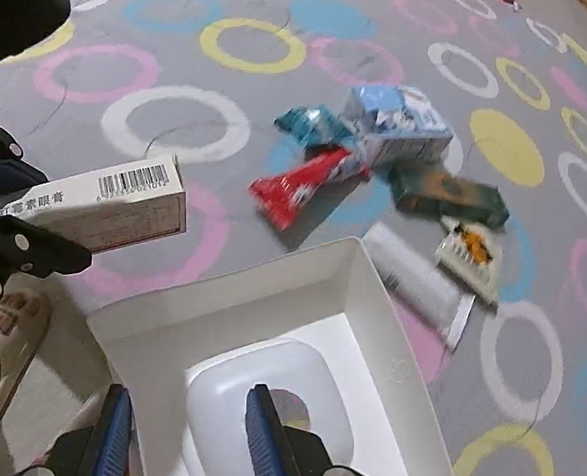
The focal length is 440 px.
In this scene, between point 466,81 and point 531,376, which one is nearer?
point 531,376

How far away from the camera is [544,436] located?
0.292m

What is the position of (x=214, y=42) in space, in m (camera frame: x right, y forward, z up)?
(-0.070, 0.407, 0.201)

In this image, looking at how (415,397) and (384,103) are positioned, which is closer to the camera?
(415,397)

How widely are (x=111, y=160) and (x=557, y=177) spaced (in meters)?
0.491

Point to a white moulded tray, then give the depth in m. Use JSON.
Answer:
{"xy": [375, 348], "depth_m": 0.153}

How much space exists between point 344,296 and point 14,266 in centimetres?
12.2

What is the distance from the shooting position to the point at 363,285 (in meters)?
0.156

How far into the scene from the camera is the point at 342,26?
1.585ft

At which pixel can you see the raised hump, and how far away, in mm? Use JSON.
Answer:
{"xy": [298, 376], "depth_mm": 127}

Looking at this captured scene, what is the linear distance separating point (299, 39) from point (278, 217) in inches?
10.03

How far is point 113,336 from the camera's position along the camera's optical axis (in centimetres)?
14.1

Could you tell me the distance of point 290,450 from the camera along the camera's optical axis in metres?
0.083

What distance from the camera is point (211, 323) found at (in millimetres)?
148

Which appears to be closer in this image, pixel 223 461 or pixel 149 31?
pixel 223 461

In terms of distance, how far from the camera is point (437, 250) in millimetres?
327

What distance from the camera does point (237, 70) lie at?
0.392 metres

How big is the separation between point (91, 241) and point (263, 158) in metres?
0.189

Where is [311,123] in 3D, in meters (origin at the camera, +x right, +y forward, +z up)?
(0.017, 0.341, 0.091)
